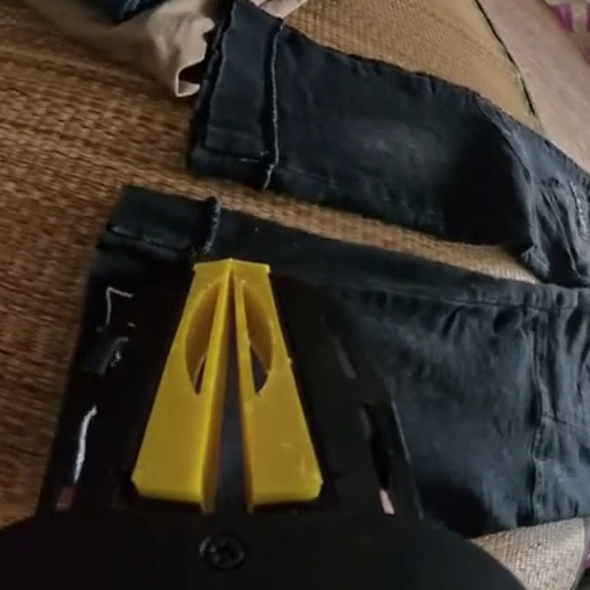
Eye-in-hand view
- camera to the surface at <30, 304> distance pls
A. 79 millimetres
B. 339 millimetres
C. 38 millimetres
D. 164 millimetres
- D.
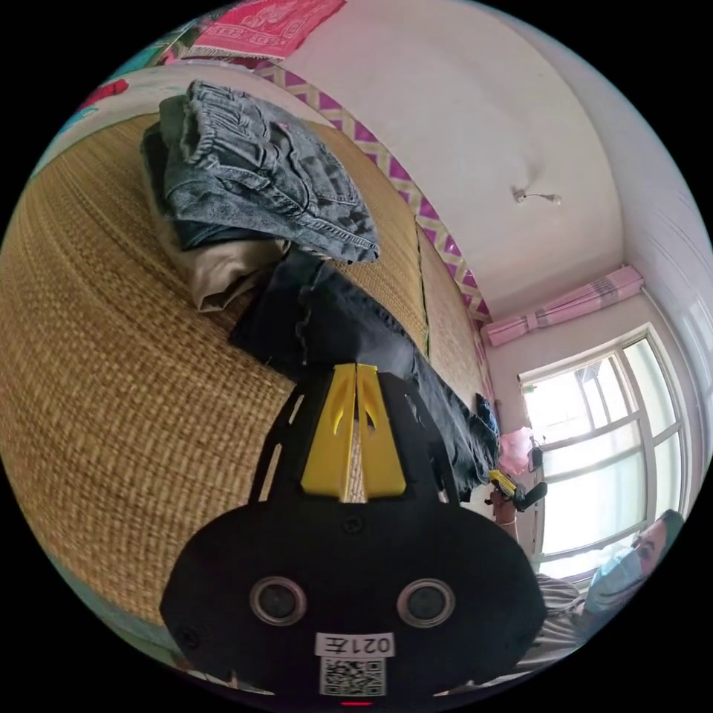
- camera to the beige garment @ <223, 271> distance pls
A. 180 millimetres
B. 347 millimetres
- A.
